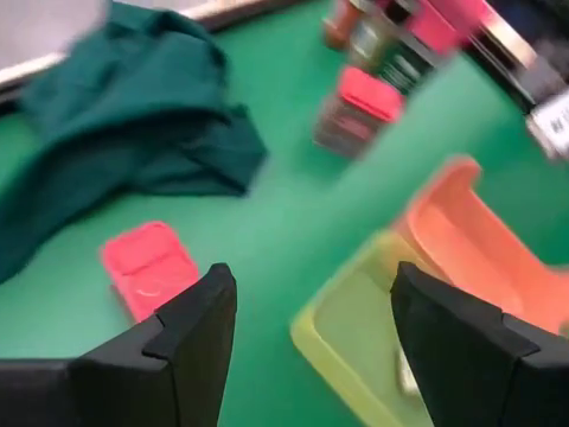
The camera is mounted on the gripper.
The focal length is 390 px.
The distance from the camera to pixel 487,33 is 69.4 centimetres.
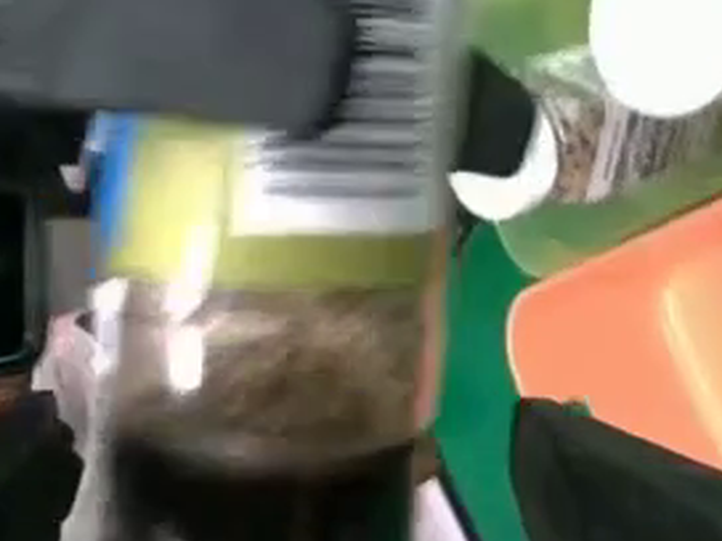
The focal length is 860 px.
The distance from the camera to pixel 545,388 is 38.4 centimetres.
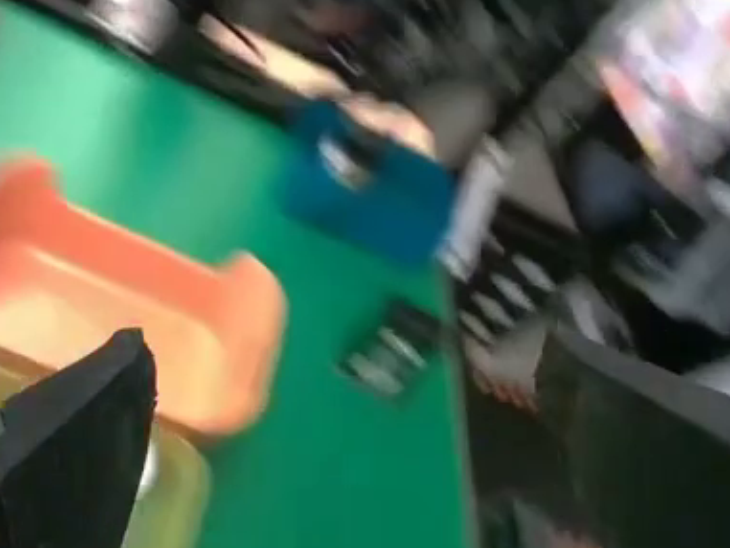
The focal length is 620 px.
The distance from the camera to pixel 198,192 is 57.9 centimetres.
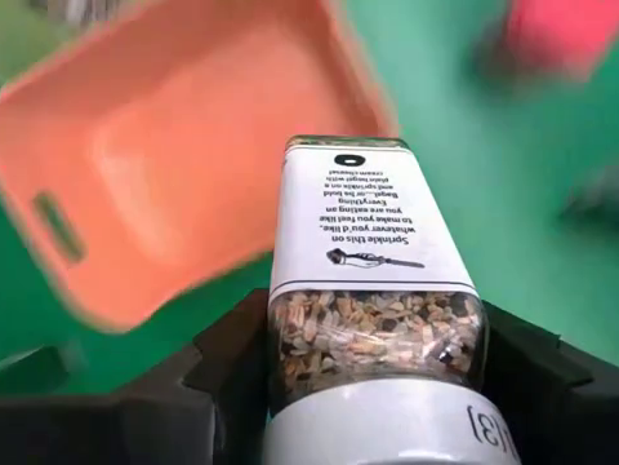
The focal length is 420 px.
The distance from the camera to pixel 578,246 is 29.1 centimetres.
